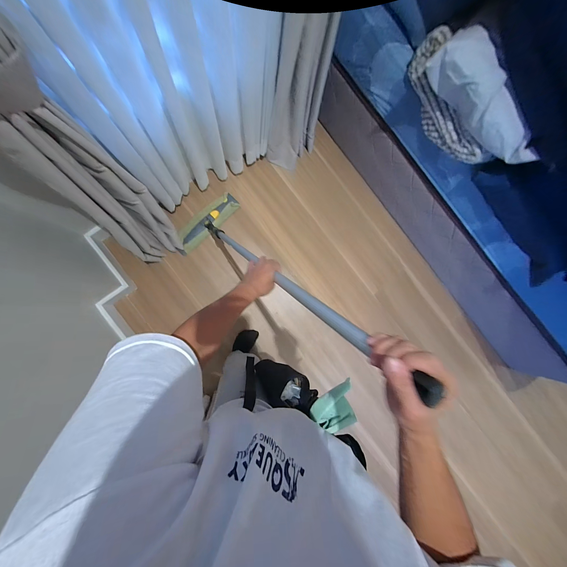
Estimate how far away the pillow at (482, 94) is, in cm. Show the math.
Endpoints: (460, 29), (517, 164)
True span ≈ 42.0 cm
Span in pixels = sqrt((517 - 460)^2 + (164 - 29)^2) = 147 px
Focal length ≈ 240 px
Depth = focal length * true span / span in pixels = 240 * 42.0 / 147 = 68.6 cm
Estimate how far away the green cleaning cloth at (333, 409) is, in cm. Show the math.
Endpoints: (310, 414), (351, 387)
True span ≈ 10.9 cm
Span in pixels = sqrt((351 - 310)^2 + (414 - 387)^2) = 49 px
Depth = focal length * true span / span in pixels = 240 * 10.9 / 49 = 53.4 cm
